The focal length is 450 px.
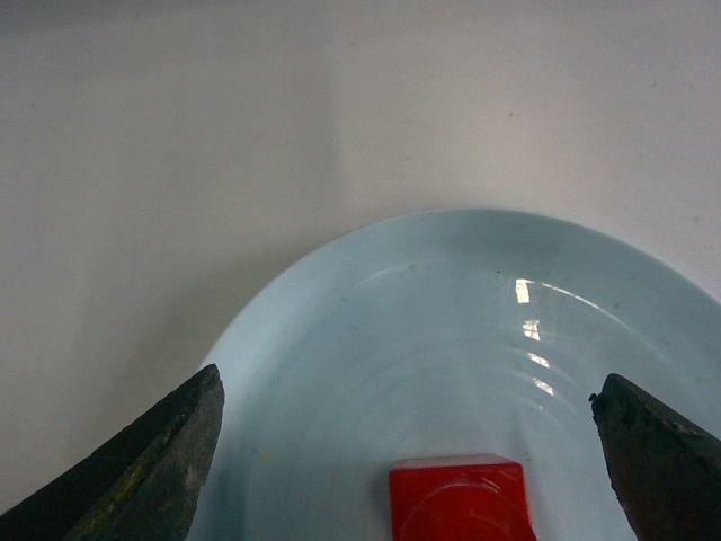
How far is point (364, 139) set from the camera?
0.189 m

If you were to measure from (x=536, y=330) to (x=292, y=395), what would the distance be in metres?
0.084

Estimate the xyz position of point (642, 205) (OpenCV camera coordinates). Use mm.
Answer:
(101, -27, 167)

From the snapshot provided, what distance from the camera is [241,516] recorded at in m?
0.137

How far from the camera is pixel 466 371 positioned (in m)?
0.148

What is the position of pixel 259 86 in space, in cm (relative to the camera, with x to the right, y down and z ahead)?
(-5.1, -8.8, 20.5)

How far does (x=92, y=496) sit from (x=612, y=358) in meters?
0.142

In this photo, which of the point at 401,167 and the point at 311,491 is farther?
the point at 401,167

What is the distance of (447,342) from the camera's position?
0.152 m

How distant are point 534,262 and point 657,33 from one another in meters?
0.129

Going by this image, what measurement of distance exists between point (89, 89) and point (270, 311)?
15.4 cm

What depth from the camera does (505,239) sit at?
0.159 meters

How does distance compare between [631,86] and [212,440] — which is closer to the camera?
[212,440]

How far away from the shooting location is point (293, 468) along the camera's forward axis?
0.142 meters

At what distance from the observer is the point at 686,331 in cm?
13.9

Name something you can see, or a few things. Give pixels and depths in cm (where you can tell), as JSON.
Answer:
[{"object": "red block", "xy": [462, 500]}, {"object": "pale blue plate", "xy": [451, 306], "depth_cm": 15.5}]

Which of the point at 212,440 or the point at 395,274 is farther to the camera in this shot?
the point at 395,274

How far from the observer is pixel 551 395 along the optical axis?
0.467ft
